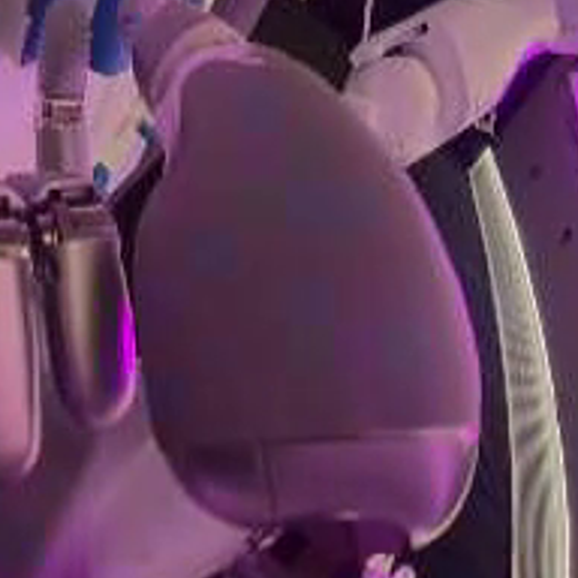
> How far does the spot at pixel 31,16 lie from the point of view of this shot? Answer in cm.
Roughly 9.9 centimetres.
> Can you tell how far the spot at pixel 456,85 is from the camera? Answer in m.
Roughly 0.382 metres.
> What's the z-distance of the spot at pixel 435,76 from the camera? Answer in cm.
Roughly 37.7 centimetres.
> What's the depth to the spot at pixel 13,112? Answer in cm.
Roughly 13.7 centimetres.
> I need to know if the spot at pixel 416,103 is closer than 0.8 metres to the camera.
Yes.
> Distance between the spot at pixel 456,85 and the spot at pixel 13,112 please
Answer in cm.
Roughly 38.9 centimetres.
